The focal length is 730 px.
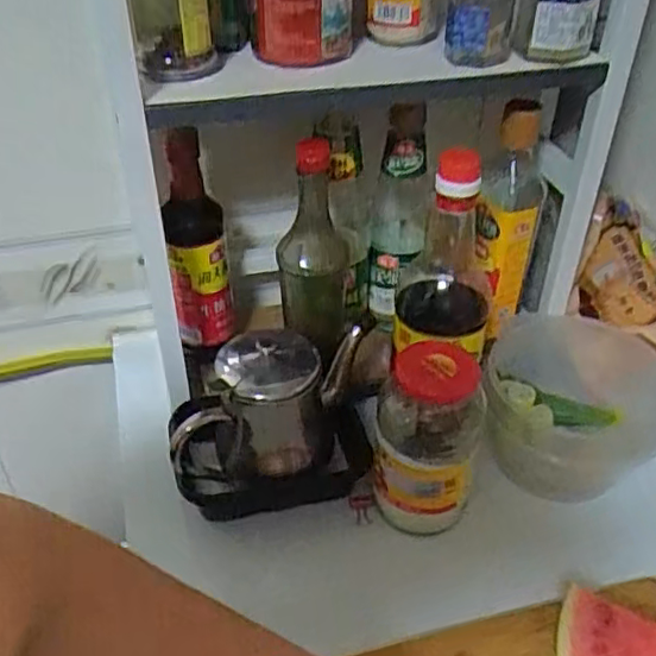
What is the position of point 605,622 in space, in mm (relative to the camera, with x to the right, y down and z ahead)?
(186, 198, 492)

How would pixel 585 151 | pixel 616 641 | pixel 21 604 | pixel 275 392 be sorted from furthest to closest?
pixel 585 151
pixel 275 392
pixel 616 641
pixel 21 604

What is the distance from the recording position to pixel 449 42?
57.4 centimetres

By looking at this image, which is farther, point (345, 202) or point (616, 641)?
point (345, 202)

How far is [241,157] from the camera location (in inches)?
25.73

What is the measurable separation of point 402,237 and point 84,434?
17.45 inches

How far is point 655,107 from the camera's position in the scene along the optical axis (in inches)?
28.69

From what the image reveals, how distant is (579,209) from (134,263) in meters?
0.439

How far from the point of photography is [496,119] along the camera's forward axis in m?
0.634

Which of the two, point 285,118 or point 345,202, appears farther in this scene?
point 345,202

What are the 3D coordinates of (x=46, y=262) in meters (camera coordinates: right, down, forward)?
(-0.287, -0.067, 0.741)

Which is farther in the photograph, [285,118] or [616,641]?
[285,118]

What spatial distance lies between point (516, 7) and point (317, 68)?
15.0 cm

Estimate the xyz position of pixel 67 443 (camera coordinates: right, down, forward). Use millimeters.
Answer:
(-317, 141, 872)

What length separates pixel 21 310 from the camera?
77.3cm

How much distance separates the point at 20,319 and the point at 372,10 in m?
0.476

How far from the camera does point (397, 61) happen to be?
0.582 meters

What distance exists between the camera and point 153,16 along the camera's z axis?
596 mm

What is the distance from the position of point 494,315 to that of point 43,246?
0.455 metres

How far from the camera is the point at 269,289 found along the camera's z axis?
0.818 m

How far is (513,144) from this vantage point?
0.641 metres

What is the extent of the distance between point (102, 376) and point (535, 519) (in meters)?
0.502

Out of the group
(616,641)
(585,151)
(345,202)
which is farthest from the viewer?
(345,202)
